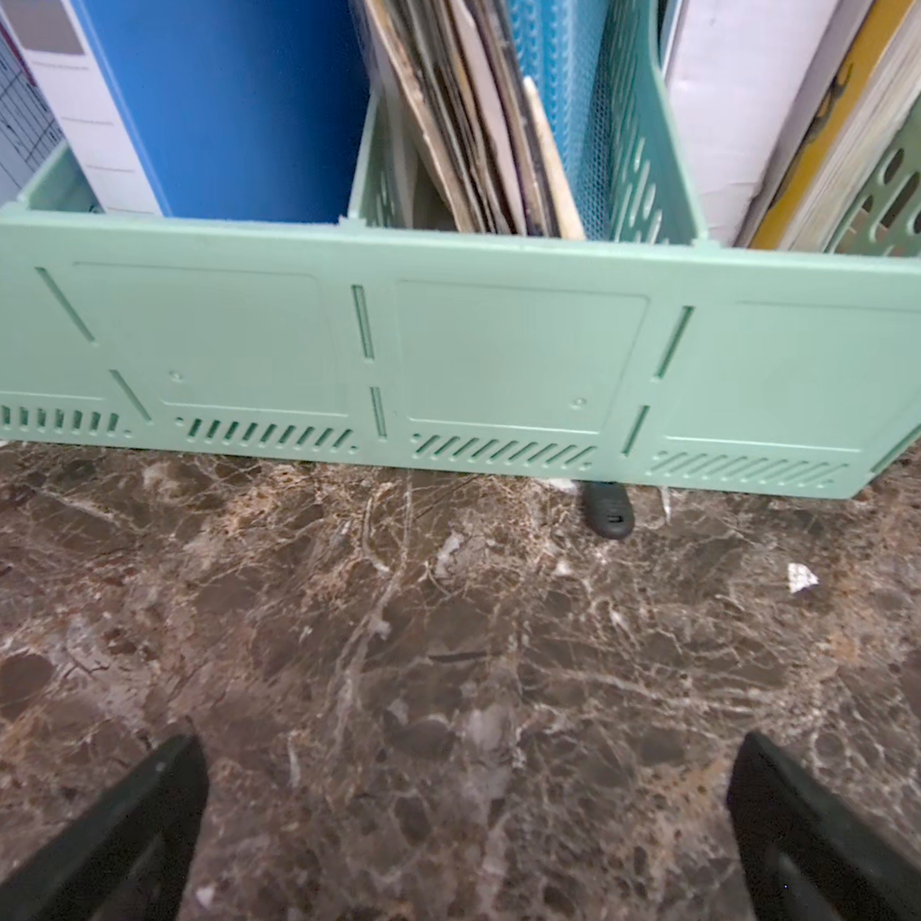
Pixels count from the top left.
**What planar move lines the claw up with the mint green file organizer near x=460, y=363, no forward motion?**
0 millimetres to the left, then 41 millimetres up

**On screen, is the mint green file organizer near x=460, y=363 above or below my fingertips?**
Above

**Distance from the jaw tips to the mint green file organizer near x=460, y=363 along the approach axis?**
Roughly 82 millimetres

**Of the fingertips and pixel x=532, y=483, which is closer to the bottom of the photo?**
The fingertips

